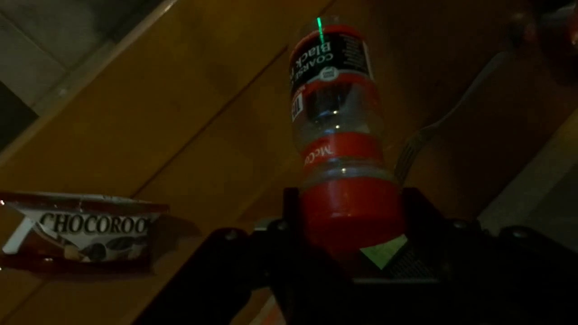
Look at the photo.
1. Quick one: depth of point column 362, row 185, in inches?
5.8
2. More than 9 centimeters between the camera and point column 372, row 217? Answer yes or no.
Yes.
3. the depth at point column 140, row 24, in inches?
10.0
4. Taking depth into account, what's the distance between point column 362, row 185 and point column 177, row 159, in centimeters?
18.5
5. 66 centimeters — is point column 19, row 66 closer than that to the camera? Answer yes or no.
No.
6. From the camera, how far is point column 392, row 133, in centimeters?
34.2
